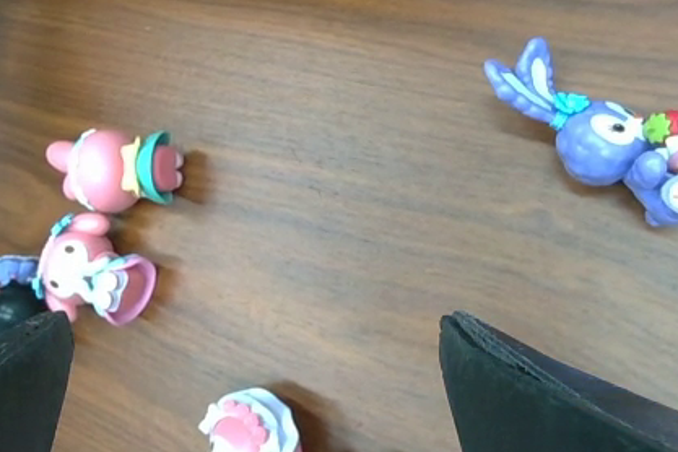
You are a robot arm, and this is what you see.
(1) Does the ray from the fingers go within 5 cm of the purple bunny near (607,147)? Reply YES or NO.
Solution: NO
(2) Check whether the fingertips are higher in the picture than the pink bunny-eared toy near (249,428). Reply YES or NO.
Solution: YES.
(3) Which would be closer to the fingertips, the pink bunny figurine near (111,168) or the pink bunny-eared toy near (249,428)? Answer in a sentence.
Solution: Comparing distances from the fingertips to the pink bunny figurine near (111,168) and to the pink bunny-eared toy near (249,428), the shorter one belongs to the pink bunny-eared toy.
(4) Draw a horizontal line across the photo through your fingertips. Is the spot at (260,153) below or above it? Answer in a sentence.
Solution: In the photo, the spot at (260,153) is above the fingertips.
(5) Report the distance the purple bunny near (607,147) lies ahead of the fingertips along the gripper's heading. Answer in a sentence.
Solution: The gripper's remaining advance to be level with the purple bunny near (607,147) is 9.3 cm.
